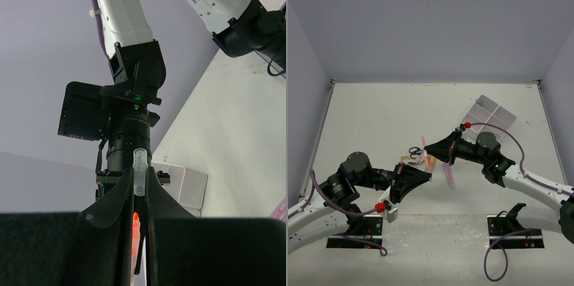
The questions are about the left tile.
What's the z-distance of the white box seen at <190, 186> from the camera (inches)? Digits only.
22.1
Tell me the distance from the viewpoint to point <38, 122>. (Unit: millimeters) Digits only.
865
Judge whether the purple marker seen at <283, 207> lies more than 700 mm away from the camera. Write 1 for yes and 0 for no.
0
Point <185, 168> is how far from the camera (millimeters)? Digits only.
559
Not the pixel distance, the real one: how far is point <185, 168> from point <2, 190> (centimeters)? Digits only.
66.3
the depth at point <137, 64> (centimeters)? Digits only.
29.0
